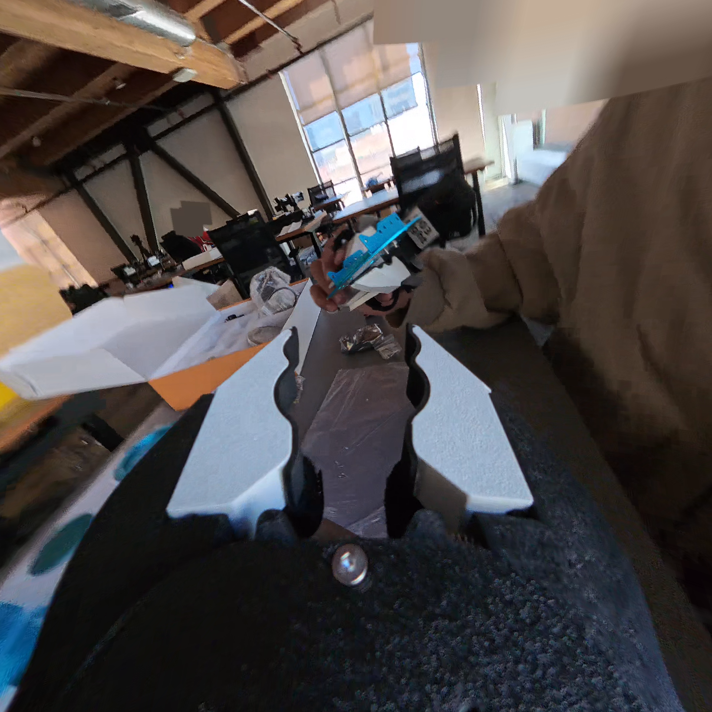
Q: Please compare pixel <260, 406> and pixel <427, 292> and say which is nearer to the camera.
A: Pixel <260, 406>.
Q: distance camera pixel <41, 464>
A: 216.1 centimetres.
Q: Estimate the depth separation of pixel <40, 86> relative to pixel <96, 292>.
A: 139.1 centimetres.
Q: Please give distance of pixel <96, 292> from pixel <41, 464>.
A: 149.9 centimetres.
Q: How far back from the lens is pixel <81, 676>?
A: 4.0 centimetres.
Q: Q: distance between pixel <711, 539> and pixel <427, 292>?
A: 33.9 centimetres.
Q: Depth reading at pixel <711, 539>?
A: 23.7 centimetres.
